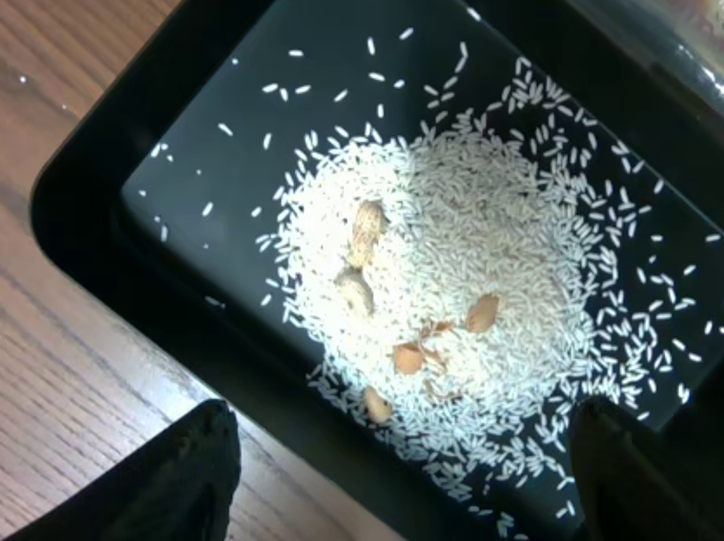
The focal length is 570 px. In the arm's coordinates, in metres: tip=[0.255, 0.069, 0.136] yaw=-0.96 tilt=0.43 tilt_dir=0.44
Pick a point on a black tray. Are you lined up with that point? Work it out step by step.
Black tray: at (247, 18)
Where the gripper would land: (371, 299)
Offset right in the image ≈ -0.051 m
Offset up in the image ≈ 0.115 m
Image right, in the arm's axes = (cos(yaw), sin(yaw)) = (cos(-0.96), sin(-0.96)) = (0.574, -0.819)
Image up, in the arm's axes = (-sin(yaw), cos(yaw)) = (0.819, 0.574)
Move = offset right · image right + offset up · image up = -0.051 · (0.574, -0.819) + 0.115 · (0.819, 0.574) = (0.065, 0.108) m
Goal = tip + move = (0.255, 0.069) + (0.065, 0.108) = (0.320, 0.177) m
Distance to move = √(0.065² + 0.108²) = 0.126 m
Lined up (within 0.02 m)? 0.126 ≥ 0.02, so no
